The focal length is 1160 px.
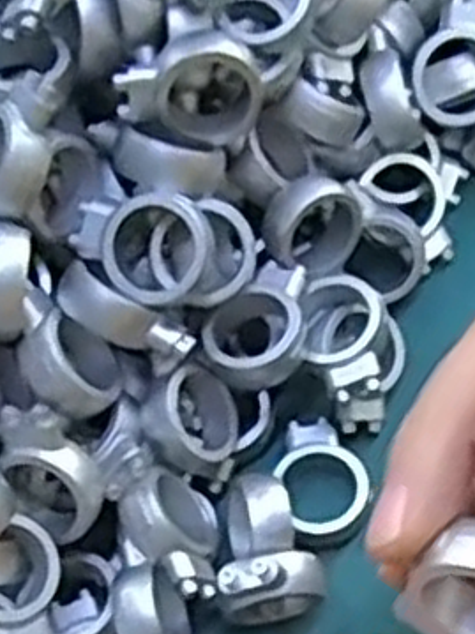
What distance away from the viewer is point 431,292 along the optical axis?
333 millimetres

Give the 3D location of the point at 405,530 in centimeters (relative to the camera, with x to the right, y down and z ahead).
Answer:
(2.9, 3.6, 19.4)

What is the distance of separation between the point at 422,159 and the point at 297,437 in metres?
0.09

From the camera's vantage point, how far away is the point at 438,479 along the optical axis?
0.638 ft

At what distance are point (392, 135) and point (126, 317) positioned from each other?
0.316ft

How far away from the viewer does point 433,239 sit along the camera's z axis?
1.101 ft

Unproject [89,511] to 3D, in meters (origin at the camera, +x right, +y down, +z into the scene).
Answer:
(-0.035, 0.046, 0.272)

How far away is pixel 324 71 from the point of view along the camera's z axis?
315mm

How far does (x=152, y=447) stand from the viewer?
287mm

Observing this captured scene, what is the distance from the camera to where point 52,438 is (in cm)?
26.5

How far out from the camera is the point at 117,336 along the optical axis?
0.28 meters

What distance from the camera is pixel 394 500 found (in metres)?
0.20

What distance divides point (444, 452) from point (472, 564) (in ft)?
0.06

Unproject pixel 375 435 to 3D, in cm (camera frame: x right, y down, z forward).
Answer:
(3.7, 3.2, 30.8)

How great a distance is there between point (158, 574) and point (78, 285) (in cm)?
7.1

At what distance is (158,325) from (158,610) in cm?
6.7

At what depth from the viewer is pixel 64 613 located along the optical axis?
0.28 meters
